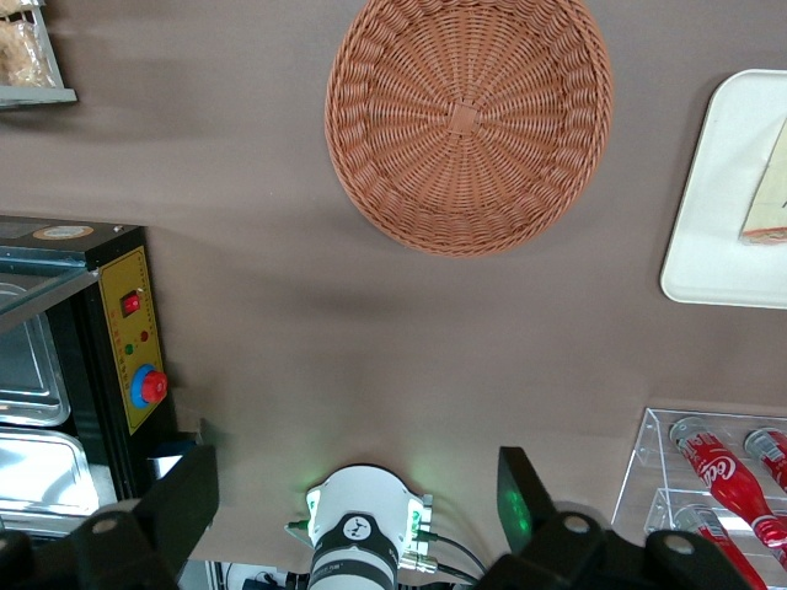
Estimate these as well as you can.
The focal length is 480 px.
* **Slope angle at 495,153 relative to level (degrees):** 1
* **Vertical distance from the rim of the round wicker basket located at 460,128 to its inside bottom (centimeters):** 4.6
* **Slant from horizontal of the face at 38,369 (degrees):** 3
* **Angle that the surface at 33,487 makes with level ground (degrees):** 2
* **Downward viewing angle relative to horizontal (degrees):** 67
